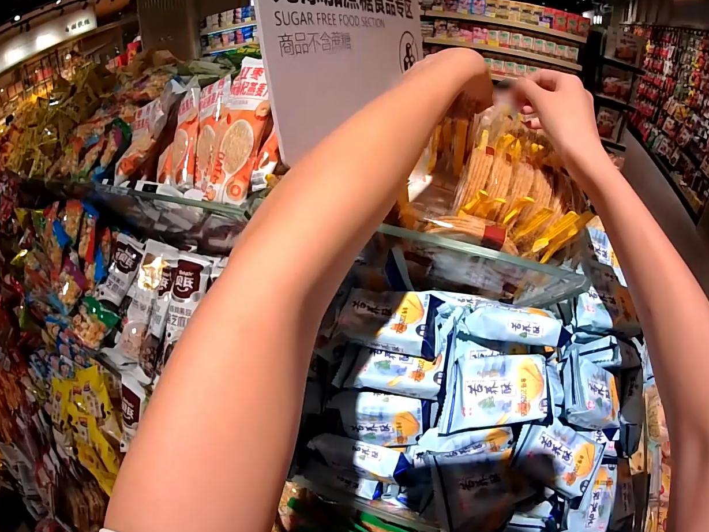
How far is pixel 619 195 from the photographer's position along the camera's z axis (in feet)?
0.624

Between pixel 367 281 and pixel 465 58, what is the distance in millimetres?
204

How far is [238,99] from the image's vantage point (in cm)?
31.3

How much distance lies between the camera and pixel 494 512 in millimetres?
210

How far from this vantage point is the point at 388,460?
0.238 m

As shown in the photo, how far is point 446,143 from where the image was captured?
0.372m

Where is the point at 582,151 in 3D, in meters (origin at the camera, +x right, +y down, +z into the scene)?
(0.163, -0.086, 0.209)

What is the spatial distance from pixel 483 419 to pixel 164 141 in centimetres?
48.8

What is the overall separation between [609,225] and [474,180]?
0.116 metres

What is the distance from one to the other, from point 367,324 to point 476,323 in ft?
0.254

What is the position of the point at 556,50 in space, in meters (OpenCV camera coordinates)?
(1.341, -1.519, 1.823)

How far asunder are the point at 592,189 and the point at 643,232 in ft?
0.169

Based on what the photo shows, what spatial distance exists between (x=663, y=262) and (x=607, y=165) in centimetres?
8.1

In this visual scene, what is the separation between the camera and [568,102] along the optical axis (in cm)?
22.2

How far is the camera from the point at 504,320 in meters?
0.230

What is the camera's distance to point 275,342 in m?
0.126

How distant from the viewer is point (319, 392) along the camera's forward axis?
0.942 feet

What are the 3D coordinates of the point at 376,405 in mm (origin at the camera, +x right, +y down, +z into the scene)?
(15, 107, 258)
